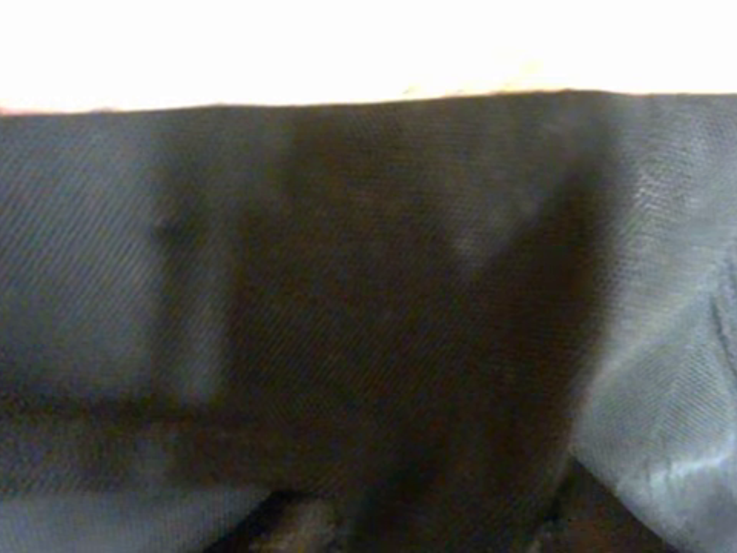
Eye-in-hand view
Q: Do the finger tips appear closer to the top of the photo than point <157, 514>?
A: yes
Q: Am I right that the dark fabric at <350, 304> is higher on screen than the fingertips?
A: yes
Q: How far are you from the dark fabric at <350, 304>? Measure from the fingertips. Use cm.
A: 3.4
